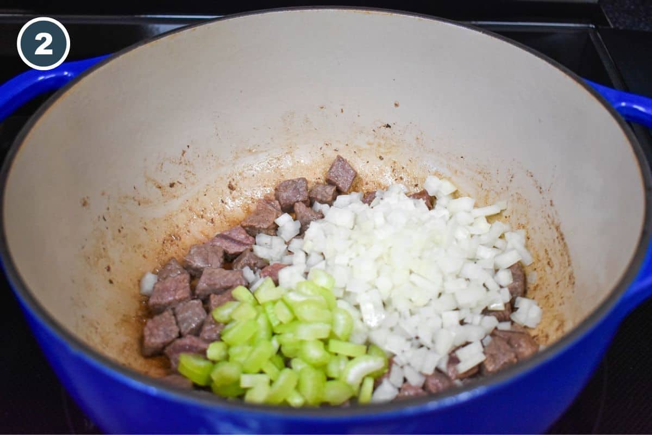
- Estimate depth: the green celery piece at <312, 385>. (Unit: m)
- 0.402 meters.
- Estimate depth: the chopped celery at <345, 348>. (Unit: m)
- 0.428 meters.
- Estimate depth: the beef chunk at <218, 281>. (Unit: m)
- 0.479 meters.
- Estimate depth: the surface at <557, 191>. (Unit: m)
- 0.473 meters.
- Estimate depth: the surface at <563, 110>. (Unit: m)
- 0.453 meters.
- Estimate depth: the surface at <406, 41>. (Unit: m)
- 0.498 meters.
